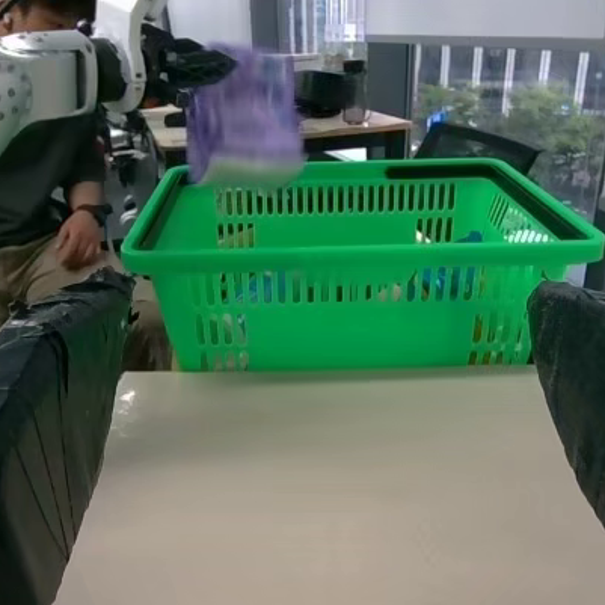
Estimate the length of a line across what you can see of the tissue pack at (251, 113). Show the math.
True span ~ 11.5 cm
Opposite edges: (186, 116), (298, 111)
Span in the image = sqrt((298 - 186)**2 + (116 - 111)**2) = 112 px
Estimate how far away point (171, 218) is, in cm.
60.9
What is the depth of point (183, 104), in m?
0.529
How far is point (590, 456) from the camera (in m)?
0.080
